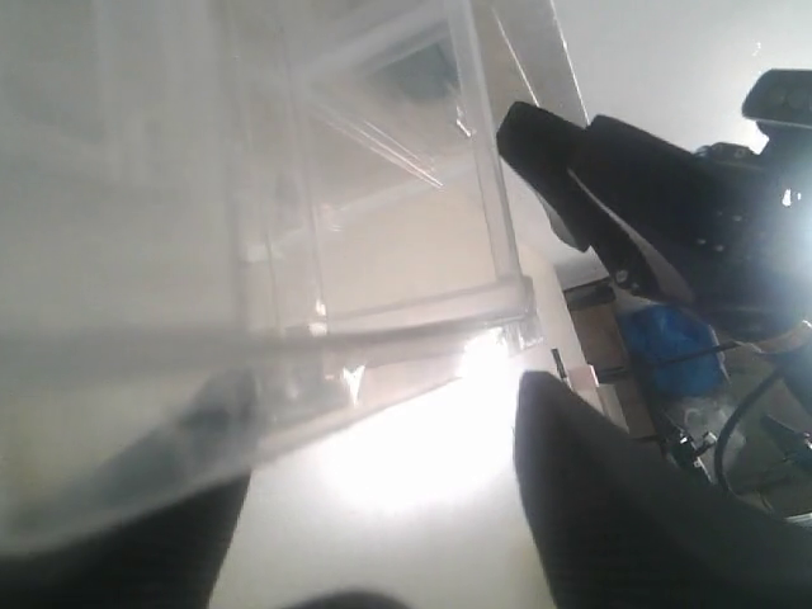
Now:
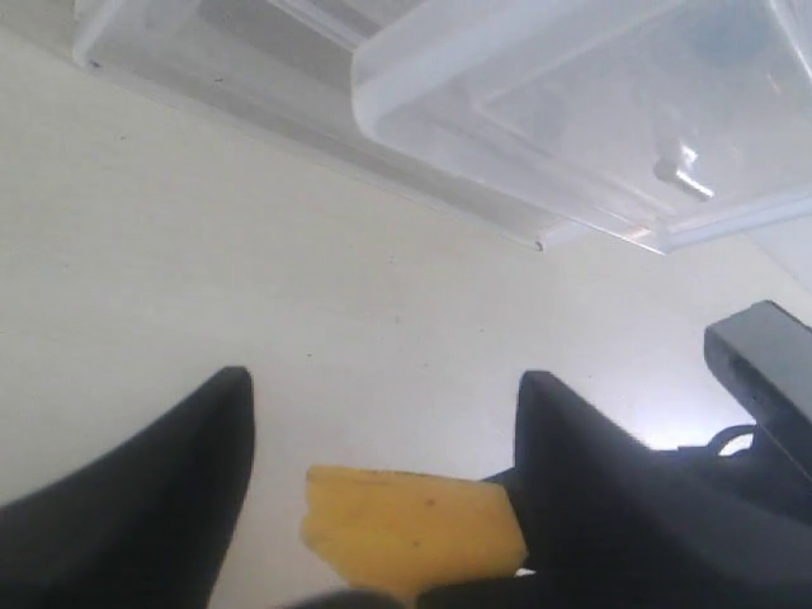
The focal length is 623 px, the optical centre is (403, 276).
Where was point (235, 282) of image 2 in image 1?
out of view
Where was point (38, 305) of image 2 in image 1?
out of view
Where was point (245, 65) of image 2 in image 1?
out of view
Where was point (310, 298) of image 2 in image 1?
out of view
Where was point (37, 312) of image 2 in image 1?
out of view
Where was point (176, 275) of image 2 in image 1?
out of view
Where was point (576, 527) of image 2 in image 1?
on the gripper
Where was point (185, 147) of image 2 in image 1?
out of view
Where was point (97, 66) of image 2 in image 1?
out of view
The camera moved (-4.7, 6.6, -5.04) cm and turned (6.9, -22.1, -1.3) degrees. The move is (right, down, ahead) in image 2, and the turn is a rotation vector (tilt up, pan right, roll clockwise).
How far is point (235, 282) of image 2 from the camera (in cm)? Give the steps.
Same point in image 1: out of view, so can't triangulate
Depth ≈ 27.6 cm
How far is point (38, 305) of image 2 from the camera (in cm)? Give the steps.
Same point in image 1: out of view, so can't triangulate
Depth ≈ 21.4 cm
